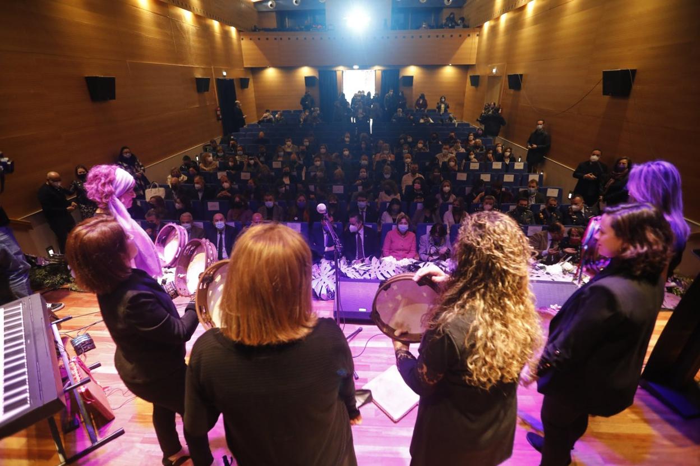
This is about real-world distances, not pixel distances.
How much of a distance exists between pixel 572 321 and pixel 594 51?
8.61 m

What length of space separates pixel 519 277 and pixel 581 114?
8.69 metres

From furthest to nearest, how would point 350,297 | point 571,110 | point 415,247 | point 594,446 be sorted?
point 571,110, point 415,247, point 350,297, point 594,446

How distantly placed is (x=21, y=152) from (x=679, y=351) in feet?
28.3

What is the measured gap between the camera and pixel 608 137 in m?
7.11

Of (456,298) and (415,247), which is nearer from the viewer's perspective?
(456,298)

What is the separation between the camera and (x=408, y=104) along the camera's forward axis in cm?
1697

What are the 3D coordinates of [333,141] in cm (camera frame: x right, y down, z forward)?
(-52, -287, 1080)

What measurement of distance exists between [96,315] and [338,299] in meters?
2.97

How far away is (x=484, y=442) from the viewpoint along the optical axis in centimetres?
141

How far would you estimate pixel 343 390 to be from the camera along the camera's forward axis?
134 centimetres

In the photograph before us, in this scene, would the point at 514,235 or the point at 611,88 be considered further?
the point at 611,88

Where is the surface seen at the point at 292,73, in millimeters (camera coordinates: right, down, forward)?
(-2728, -7572, 16344)

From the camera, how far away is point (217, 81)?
13.0m

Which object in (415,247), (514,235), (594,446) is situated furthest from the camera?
(415,247)

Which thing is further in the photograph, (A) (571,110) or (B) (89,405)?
(A) (571,110)

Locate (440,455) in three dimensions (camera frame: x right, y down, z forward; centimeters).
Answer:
(39, 97, 150)

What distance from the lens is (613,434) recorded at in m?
2.44

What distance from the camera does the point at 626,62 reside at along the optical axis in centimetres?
665

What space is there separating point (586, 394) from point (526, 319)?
77 cm

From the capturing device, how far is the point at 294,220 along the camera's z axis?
5.50 m

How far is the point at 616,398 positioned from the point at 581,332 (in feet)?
1.61

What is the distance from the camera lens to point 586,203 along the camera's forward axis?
6582 mm
